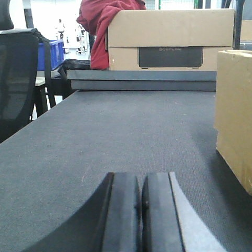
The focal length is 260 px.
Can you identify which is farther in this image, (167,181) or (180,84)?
(180,84)

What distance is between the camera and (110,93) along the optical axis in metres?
0.938

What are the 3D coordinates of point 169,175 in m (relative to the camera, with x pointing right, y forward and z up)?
(0.017, 0.101, -0.019)

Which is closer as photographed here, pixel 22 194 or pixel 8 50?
pixel 22 194

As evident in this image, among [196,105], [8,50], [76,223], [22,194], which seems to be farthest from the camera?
[8,50]

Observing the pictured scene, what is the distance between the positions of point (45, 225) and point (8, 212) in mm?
61

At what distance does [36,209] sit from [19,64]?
0.835 metres

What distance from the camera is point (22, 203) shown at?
372 millimetres

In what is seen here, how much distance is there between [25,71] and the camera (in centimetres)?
105.1

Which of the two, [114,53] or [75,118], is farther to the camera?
[114,53]

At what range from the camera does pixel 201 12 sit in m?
0.889

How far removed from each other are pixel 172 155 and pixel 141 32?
567 mm

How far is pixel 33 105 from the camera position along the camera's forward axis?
1.134m

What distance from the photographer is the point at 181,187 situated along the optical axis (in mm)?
392

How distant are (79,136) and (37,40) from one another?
0.636 metres

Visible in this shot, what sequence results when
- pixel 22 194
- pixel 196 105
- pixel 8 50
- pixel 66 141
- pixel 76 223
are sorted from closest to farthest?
pixel 76 223, pixel 22 194, pixel 66 141, pixel 196 105, pixel 8 50

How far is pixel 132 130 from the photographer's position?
0.613 m

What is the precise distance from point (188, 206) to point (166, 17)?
2.976 ft

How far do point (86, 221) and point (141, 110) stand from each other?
68.6 cm

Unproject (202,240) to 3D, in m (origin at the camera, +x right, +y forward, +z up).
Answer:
(0.020, 0.071, -0.031)

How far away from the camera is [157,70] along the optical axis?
0.930 metres

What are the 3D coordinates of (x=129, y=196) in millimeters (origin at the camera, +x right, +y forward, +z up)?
(1, 87, -23)

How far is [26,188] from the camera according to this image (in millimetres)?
407
